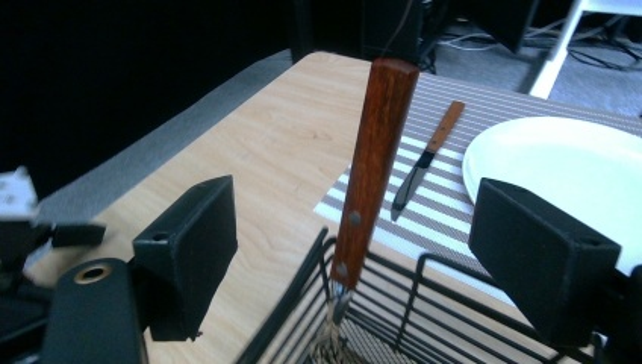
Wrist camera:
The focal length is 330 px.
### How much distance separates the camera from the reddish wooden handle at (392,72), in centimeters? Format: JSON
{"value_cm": 11.0}

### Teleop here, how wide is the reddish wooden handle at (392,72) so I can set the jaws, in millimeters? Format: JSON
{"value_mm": 15}

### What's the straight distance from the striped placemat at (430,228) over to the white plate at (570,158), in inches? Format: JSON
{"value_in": 7.0}

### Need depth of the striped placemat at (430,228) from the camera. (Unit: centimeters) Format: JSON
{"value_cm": 30.4}

